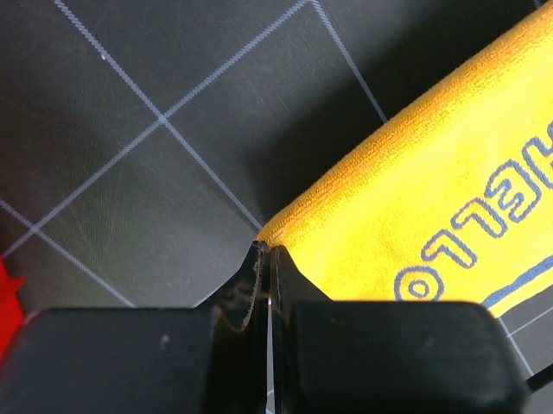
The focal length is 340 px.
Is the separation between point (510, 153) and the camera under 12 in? yes
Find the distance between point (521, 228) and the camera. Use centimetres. 24 cm
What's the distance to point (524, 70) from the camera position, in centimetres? 16 cm
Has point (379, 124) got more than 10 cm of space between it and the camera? yes
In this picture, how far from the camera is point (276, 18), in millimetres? 180 mm
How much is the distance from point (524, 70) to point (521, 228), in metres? 0.13 m
